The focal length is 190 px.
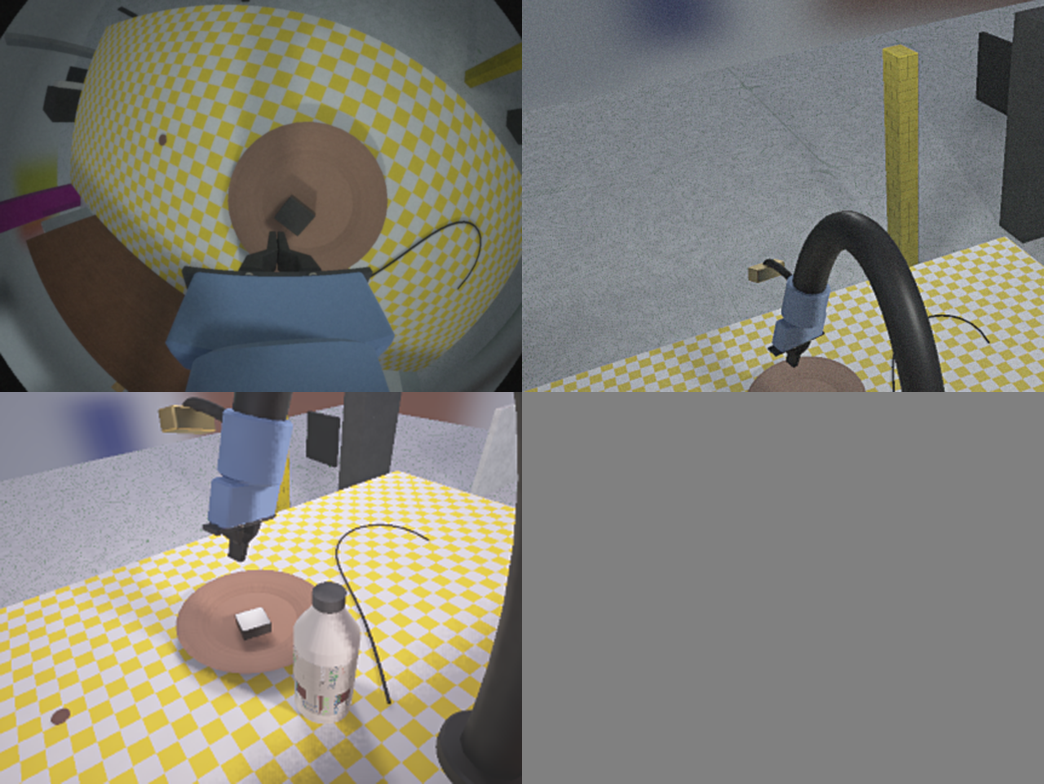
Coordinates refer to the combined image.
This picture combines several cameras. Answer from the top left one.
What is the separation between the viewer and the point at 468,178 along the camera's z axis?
0.168 meters

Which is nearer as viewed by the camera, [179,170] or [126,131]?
[179,170]

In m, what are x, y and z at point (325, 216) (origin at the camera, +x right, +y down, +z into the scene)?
(0.087, 0.028, 0.245)

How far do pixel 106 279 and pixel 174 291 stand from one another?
9.83 inches

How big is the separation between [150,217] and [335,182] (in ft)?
1.133

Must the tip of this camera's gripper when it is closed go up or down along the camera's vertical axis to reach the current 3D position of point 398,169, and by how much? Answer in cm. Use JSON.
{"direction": "up", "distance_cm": 7.2}

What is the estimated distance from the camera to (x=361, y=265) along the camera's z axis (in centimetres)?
24.7

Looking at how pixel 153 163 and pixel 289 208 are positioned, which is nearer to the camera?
pixel 289 208

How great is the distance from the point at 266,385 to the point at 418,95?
323 millimetres

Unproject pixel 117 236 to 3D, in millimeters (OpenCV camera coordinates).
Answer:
(-384, 108, 399)

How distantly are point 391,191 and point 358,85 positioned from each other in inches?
5.88

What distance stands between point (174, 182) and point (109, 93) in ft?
1.099

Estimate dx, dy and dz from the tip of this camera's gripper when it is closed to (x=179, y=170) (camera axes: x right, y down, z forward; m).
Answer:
(-0.150, -0.079, 0.152)

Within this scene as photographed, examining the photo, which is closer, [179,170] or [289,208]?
[289,208]

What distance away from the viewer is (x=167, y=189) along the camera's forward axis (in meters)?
0.312

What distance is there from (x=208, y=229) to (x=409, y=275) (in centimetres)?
35.0

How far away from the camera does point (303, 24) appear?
0.195 metres

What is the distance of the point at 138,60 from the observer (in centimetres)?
27.8

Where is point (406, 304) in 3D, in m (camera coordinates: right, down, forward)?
(0.267, 0.199, 0.236)

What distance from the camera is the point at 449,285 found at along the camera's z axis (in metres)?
0.203

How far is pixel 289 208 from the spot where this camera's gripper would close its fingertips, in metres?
0.097

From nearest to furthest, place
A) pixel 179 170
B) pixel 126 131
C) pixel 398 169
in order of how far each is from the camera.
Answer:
1. pixel 398 169
2. pixel 179 170
3. pixel 126 131

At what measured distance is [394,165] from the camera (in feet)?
0.684

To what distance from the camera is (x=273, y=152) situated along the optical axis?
0.783 ft

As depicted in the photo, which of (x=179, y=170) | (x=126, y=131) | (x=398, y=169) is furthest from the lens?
(x=126, y=131)

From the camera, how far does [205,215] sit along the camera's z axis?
300 mm

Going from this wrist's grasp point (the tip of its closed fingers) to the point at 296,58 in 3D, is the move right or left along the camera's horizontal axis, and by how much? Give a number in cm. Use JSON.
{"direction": "right", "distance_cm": 3.8}
